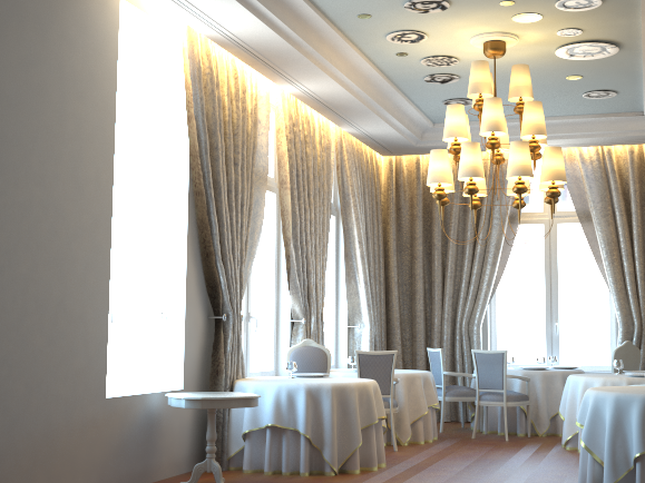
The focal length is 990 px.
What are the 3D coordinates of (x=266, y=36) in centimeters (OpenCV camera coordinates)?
(-52, -193, 923)

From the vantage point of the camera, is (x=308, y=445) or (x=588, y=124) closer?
(x=308, y=445)

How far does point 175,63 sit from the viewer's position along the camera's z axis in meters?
9.53

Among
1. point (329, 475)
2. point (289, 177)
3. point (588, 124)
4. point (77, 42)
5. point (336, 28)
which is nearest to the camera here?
point (77, 42)

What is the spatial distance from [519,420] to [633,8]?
581cm

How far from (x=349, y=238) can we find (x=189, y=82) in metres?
5.21

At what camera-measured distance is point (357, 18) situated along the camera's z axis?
9.49 meters

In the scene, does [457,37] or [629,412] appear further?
[457,37]

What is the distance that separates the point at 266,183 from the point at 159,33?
7.45 ft

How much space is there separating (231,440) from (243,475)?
0.47 meters

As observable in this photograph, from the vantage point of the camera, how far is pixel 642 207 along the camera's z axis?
1426cm

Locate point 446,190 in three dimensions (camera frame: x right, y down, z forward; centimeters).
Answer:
(131, -54, 1040)

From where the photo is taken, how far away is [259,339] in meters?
12.0

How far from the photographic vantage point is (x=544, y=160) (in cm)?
962

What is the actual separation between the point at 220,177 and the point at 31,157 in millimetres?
2806

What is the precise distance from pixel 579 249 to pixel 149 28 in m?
14.1

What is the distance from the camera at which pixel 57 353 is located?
7263mm

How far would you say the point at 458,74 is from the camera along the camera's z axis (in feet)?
37.6

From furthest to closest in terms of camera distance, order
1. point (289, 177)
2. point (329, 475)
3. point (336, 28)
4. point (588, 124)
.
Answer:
point (588, 124), point (289, 177), point (336, 28), point (329, 475)

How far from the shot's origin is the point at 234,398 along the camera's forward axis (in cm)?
821

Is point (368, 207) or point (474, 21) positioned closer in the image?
point (474, 21)

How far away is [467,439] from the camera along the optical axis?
486 inches

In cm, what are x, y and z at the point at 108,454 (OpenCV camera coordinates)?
(-170, 169, 792)
